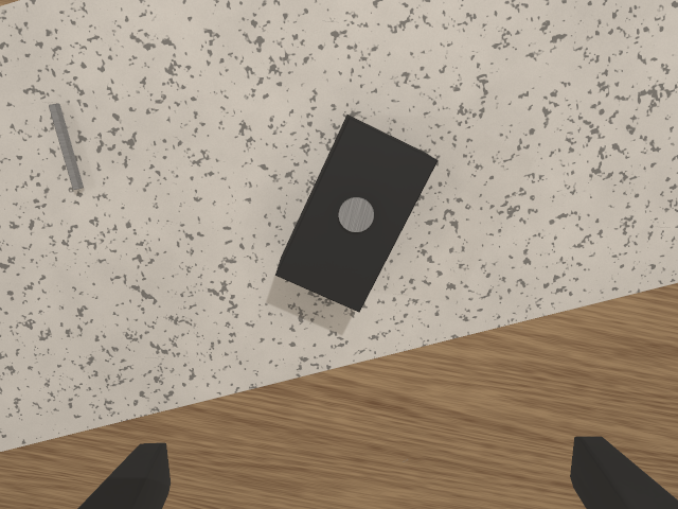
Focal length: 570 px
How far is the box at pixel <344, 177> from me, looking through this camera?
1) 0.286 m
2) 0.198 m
1
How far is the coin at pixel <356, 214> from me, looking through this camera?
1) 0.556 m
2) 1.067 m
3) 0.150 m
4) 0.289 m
4
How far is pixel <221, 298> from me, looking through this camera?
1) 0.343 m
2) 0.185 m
1
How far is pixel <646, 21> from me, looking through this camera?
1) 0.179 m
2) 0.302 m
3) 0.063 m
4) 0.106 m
2
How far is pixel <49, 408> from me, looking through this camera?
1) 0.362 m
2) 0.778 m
1
